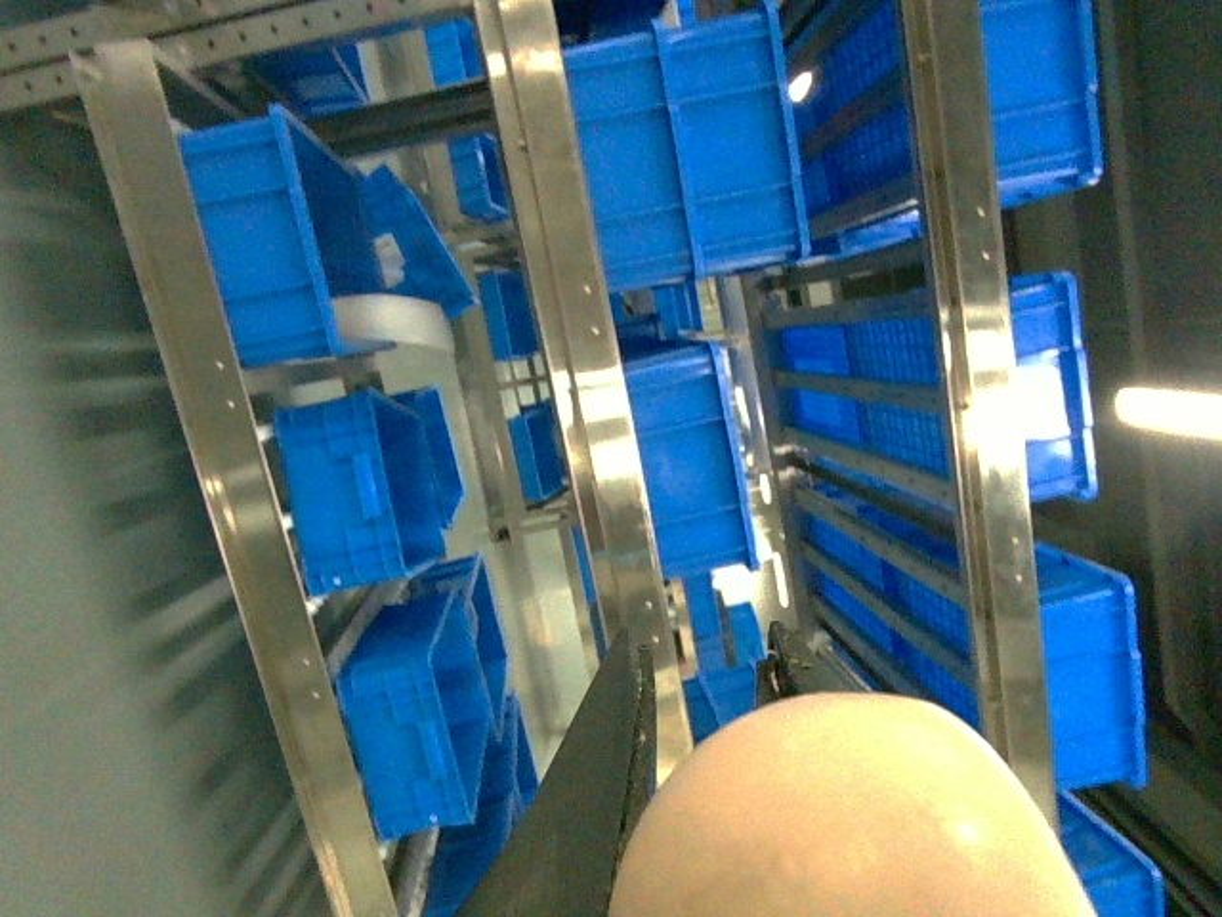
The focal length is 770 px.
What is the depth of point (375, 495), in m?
1.221
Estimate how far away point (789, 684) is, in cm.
8.9
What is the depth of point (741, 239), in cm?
112.6
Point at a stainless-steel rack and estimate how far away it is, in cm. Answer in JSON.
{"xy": [128, 58], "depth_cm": 103.0}
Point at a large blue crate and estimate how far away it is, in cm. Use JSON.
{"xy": [281, 209], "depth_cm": 107.0}
